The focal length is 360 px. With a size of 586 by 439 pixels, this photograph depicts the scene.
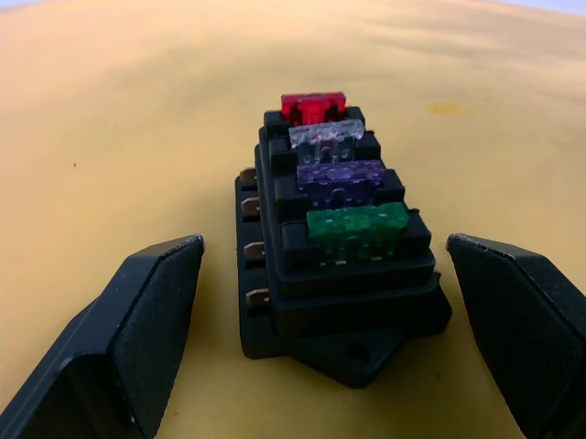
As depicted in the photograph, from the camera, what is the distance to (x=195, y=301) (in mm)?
101

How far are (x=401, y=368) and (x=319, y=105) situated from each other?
0.081 meters

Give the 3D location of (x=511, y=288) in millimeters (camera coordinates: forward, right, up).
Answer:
(73, 44, -14)

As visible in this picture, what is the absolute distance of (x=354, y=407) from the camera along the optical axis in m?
0.085

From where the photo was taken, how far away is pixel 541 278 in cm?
6.7

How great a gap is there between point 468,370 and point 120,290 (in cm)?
8.3

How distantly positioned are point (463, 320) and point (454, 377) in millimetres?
17

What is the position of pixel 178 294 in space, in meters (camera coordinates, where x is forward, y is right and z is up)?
(0.085, -0.027, -0.018)

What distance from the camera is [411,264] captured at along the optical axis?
81 millimetres

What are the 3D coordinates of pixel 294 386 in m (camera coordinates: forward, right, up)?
(0.087, 0.000, -0.041)

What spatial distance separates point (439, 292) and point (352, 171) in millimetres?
36

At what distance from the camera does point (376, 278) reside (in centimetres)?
8.1

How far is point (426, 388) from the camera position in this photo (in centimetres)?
8.8

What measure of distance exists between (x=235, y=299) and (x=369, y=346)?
0.040 m

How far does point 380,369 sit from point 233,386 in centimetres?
3.5

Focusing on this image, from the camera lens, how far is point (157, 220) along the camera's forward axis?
12.1 centimetres

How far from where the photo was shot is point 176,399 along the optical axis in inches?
3.25

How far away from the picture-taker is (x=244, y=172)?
130mm
